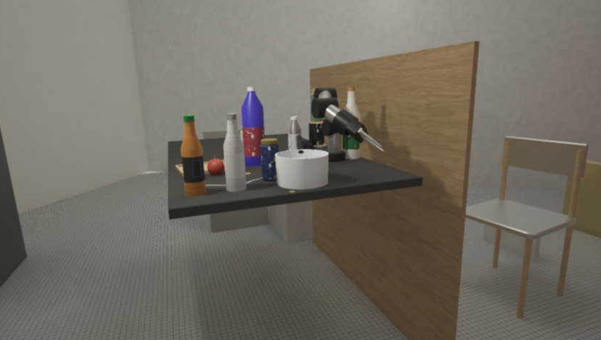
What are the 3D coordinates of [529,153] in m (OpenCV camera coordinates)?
(1.302, -0.095, 2.030)

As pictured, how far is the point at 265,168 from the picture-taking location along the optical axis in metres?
1.182

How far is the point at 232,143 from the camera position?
105.0 cm

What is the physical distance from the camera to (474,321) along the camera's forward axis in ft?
5.859

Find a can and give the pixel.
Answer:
[316, 133]

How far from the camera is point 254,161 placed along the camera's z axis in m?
1.435

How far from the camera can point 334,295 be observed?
2.043 m

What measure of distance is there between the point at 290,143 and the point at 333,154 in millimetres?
215

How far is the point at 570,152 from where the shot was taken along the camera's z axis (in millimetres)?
1852

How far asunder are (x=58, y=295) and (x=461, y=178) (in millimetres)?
2287

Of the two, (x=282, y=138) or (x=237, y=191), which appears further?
(x=282, y=138)

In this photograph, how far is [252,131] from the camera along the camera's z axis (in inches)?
55.47

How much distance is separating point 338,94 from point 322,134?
508 millimetres

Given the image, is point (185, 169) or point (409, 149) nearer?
point (185, 169)

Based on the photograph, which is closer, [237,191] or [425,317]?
[237,191]

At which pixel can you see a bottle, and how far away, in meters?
(252,128), 1.406 meters

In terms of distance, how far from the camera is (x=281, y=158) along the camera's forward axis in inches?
42.99

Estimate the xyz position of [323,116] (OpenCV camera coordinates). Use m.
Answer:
(0.081, -0.193, 1.289)

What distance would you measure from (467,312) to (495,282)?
1.357ft
